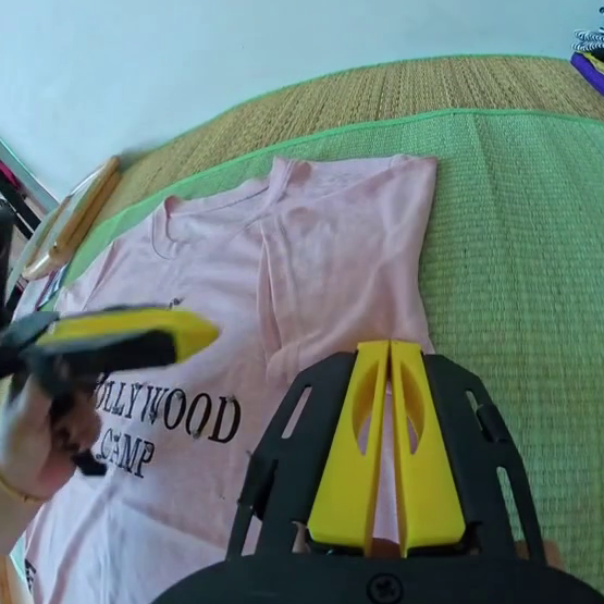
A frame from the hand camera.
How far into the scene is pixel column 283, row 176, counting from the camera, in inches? 15.5 in
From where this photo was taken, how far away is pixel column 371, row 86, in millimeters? 491 mm
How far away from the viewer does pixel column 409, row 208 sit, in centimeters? 27.4 cm
